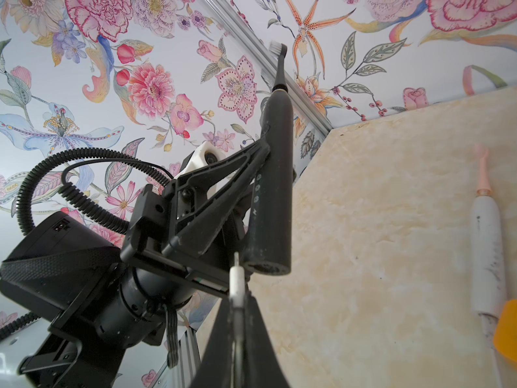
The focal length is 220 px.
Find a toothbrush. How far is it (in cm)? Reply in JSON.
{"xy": [487, 246], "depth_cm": 23.2}
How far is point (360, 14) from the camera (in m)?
0.416
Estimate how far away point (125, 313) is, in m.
0.156
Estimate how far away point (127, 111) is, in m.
0.579
